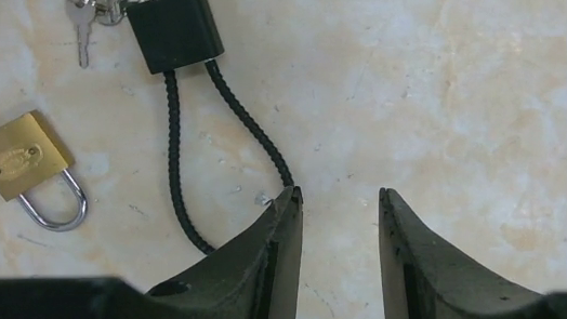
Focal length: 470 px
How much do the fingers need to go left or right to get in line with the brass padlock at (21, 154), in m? Left by 0.150 m.
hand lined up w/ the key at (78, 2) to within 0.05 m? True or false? False.
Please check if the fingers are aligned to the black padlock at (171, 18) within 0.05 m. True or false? False.
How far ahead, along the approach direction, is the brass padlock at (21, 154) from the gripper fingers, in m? Roughly 0.054 m.
